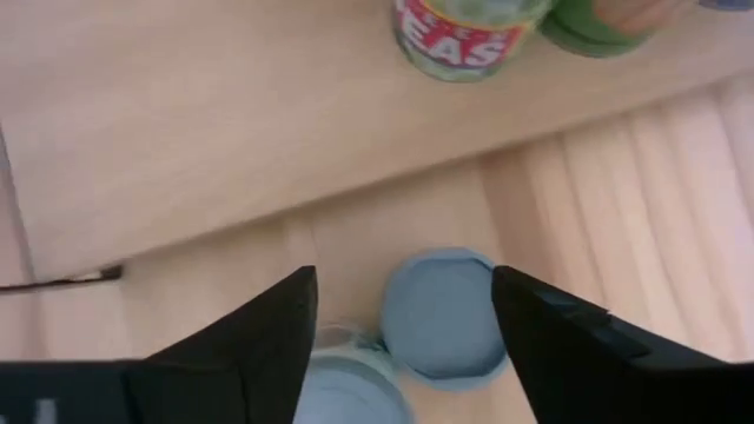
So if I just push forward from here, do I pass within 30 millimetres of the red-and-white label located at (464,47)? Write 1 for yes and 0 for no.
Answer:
0
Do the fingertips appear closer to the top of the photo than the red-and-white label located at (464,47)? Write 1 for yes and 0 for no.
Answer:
0.
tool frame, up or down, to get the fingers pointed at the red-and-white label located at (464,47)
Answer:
You'd move up.
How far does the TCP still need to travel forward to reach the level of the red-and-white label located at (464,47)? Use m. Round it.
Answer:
0.06 metres more.
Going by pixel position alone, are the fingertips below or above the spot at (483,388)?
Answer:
The fingertips appear above the spot at (483,388) in the picture.
